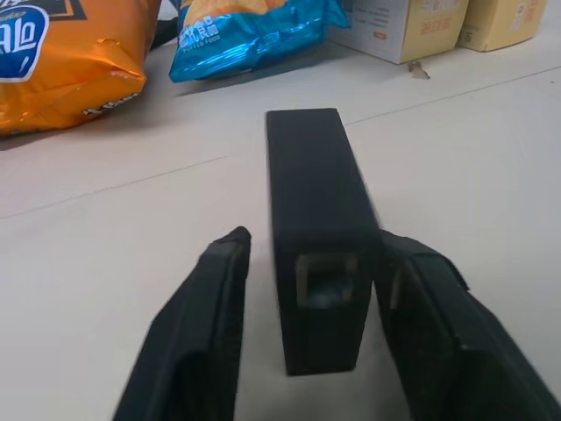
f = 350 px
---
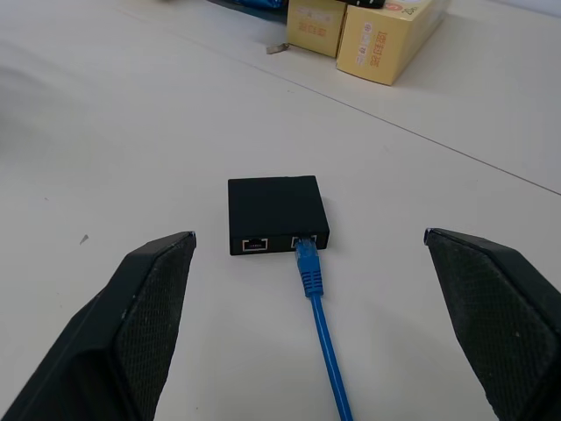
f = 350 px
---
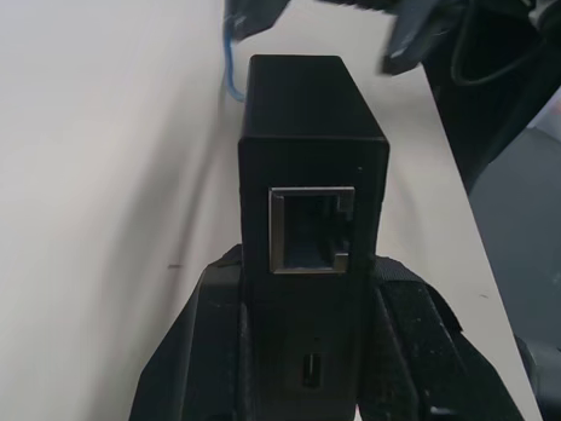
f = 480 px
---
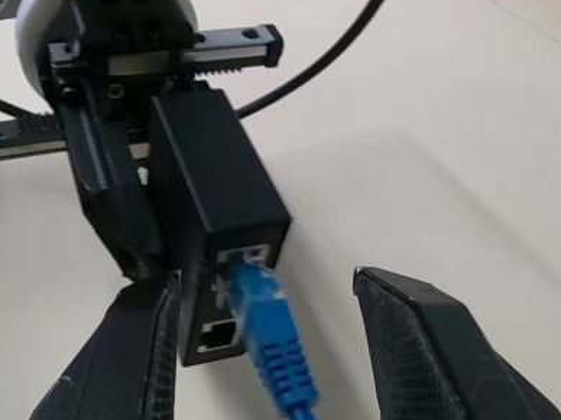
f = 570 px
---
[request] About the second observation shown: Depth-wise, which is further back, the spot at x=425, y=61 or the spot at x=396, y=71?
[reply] The spot at x=425, y=61
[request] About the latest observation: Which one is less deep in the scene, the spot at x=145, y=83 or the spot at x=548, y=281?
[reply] The spot at x=145, y=83
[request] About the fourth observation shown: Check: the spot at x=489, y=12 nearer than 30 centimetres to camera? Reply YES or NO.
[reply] NO
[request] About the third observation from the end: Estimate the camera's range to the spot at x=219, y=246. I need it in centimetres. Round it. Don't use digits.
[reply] Twenty centimetres
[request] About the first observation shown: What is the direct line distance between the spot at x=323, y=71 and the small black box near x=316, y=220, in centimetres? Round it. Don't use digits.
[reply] Twenty-three centimetres
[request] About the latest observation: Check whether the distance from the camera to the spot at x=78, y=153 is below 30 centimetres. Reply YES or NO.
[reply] YES
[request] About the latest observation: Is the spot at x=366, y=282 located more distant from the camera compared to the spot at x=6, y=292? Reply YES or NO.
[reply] NO
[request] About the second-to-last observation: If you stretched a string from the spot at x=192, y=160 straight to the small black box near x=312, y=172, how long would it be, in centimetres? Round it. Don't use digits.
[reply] Twenty-one centimetres
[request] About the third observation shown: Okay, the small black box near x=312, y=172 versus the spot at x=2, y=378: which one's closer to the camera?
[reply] The small black box near x=312, y=172
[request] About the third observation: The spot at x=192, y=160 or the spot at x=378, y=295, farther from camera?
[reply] The spot at x=192, y=160
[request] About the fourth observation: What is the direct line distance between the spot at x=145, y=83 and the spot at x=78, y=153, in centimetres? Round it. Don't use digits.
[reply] Four centimetres
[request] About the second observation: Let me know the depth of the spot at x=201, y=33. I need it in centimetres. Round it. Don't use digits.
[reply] Forty centimetres
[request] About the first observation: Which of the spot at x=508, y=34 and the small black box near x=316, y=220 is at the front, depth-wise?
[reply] The small black box near x=316, y=220
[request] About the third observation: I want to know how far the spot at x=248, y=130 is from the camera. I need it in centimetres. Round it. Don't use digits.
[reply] Seven centimetres
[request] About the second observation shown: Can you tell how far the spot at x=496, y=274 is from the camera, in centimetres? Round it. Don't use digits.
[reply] Seven centimetres
